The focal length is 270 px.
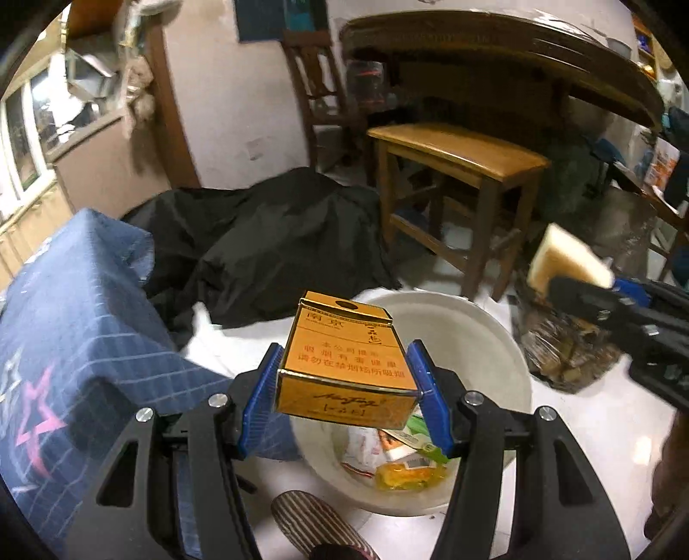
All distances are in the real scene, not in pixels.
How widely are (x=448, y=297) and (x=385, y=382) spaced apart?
0.755 ft

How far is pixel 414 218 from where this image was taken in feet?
2.926

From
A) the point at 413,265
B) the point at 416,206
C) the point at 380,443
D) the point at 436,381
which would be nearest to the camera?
the point at 436,381

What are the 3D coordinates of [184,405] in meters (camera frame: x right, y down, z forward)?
(-0.097, 0.071, 0.125)

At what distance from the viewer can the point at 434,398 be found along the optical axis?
0.082 metres

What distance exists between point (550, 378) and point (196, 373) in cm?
70.3

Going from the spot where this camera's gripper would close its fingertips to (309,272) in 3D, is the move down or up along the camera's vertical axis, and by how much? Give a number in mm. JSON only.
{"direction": "up", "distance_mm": 73}

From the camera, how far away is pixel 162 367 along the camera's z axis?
12.1 cm

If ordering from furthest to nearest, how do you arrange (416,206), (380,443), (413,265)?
(416,206), (413,265), (380,443)

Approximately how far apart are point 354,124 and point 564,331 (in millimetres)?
1122

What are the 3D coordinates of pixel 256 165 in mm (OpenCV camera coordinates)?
(-443, -589, 1151)

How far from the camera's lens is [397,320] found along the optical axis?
33.7cm

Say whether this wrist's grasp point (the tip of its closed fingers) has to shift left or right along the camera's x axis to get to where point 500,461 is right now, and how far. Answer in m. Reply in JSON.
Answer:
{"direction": "right", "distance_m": 0.039}

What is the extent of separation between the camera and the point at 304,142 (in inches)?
52.53

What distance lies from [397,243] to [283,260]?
31.7 centimetres

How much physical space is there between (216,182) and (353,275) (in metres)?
0.769

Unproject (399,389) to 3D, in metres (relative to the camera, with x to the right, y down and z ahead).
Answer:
(0.020, 0.038, 0.092)

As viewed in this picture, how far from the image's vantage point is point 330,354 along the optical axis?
10.6cm

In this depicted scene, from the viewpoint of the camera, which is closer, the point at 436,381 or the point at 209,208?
the point at 436,381

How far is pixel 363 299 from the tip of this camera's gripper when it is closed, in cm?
65.1

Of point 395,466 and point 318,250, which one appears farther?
point 318,250

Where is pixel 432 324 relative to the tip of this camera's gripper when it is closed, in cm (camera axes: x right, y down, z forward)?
(11.1, 1.5, 20.1)

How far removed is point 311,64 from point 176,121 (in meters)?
0.806

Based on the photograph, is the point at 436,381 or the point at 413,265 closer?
the point at 436,381

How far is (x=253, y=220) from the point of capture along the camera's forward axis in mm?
762

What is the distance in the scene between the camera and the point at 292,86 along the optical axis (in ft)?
3.582

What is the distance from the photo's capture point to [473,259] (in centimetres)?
47.6
